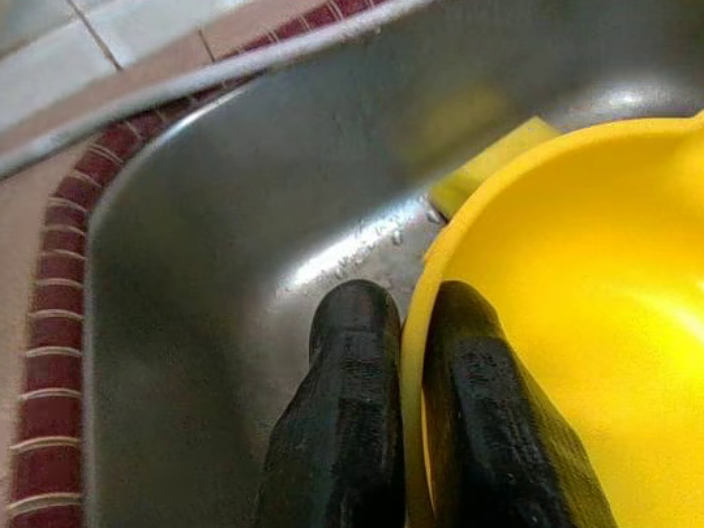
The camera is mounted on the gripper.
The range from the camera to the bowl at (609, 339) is 0.13 meters.
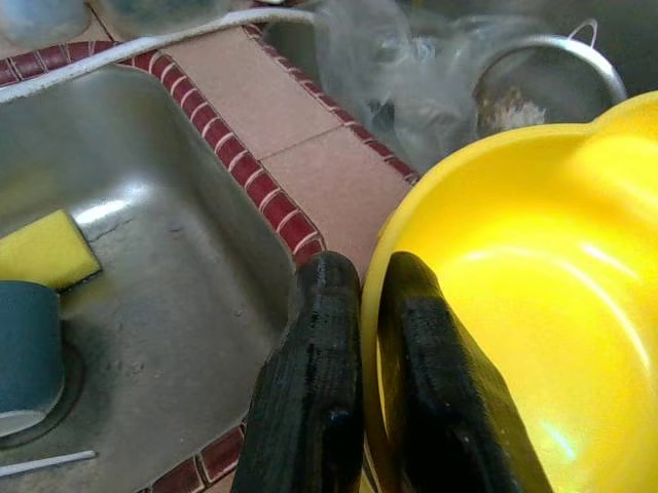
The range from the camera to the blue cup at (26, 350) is 0.29 meters.
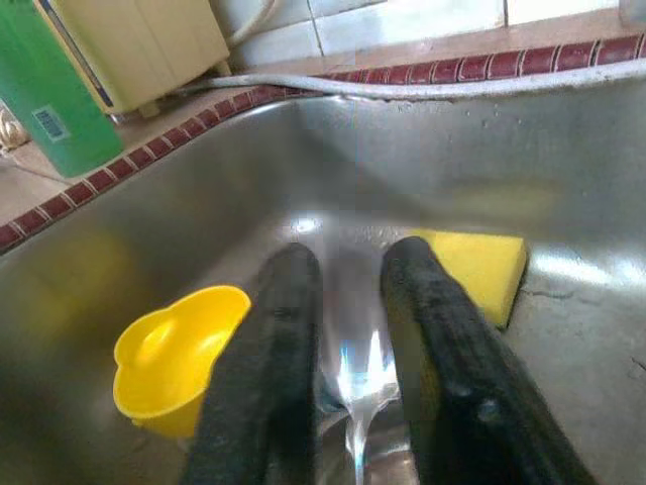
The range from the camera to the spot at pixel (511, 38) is 0.28 meters.
